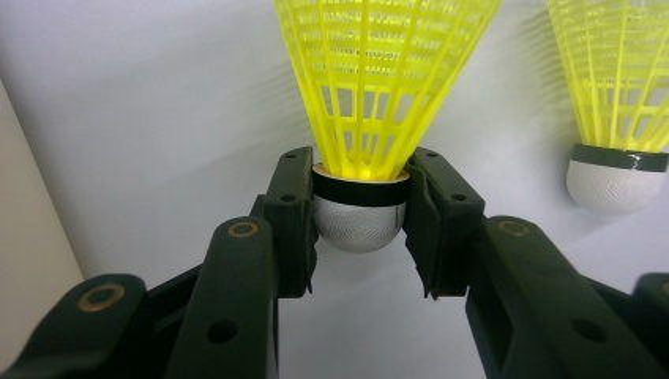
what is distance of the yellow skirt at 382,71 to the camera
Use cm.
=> 7 cm
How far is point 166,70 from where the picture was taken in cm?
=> 13 cm
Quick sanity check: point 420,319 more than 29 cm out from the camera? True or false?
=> false
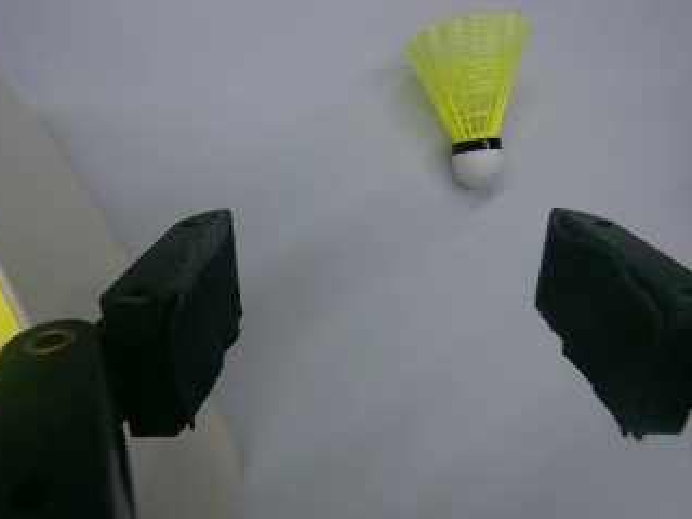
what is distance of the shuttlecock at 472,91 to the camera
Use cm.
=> 23 cm
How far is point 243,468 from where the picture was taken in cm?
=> 22 cm
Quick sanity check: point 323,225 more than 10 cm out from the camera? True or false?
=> true
